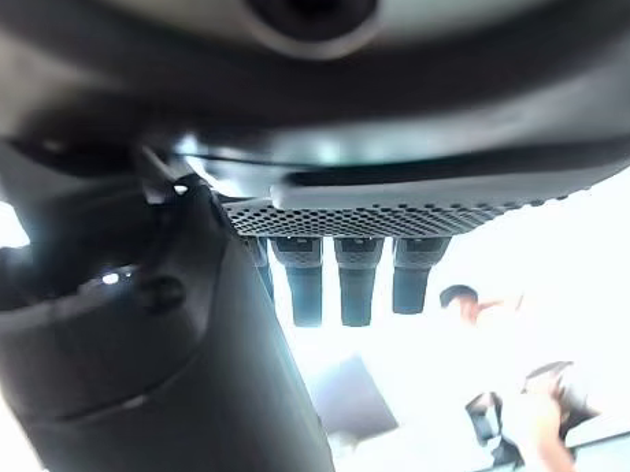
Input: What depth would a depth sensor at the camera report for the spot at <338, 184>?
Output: Around 2.7 inches
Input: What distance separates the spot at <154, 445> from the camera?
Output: Around 2.4 inches
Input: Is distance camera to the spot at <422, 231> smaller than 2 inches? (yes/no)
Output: No
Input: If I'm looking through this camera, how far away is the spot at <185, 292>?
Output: Around 2.4 inches
